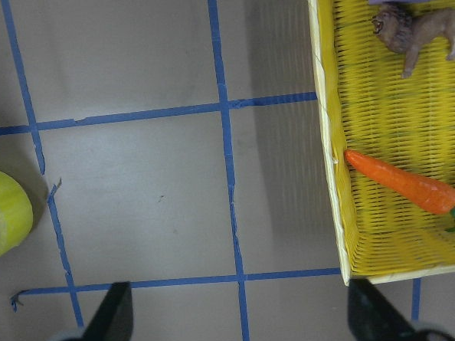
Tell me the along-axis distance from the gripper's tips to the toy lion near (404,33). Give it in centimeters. Roughly 22.1 cm.
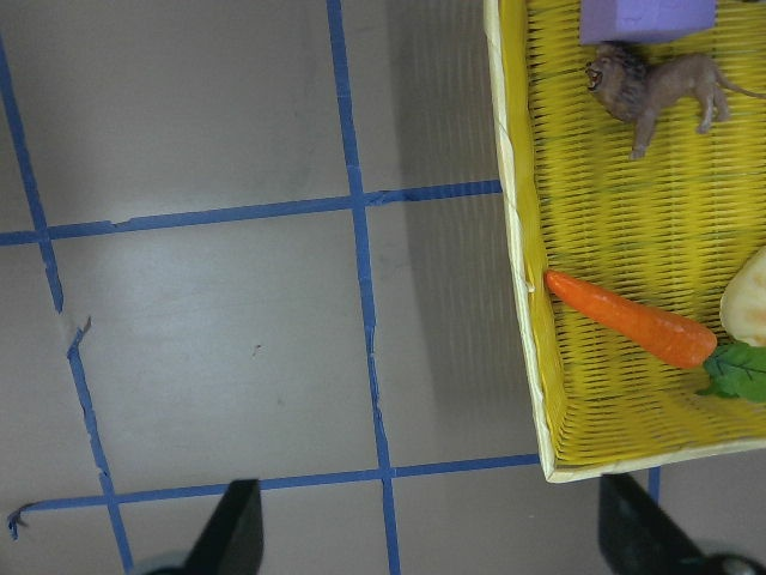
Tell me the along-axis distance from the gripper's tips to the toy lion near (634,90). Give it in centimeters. Roughly 22.7 cm.
